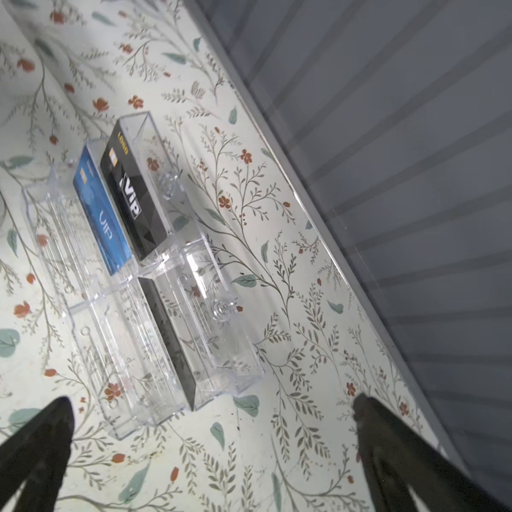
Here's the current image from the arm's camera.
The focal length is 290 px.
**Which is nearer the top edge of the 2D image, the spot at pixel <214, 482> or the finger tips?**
the finger tips

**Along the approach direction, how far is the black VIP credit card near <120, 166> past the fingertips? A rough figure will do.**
about 156 mm

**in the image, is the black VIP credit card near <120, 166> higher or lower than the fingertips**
higher

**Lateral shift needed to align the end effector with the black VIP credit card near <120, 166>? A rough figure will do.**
77 mm left

